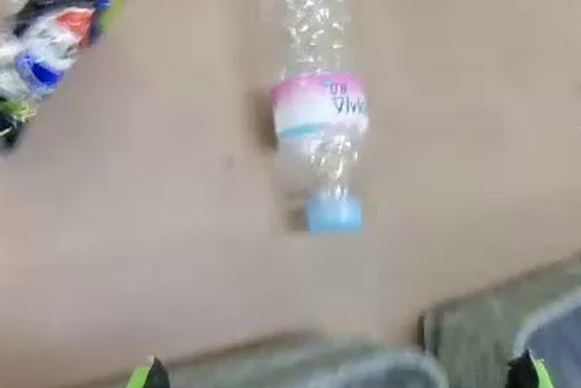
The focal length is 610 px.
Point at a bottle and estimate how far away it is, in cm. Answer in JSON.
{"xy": [318, 96], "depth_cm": 33.0}
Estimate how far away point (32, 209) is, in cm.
29.3
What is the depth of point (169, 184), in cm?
33.3
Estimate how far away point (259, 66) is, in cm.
37.1
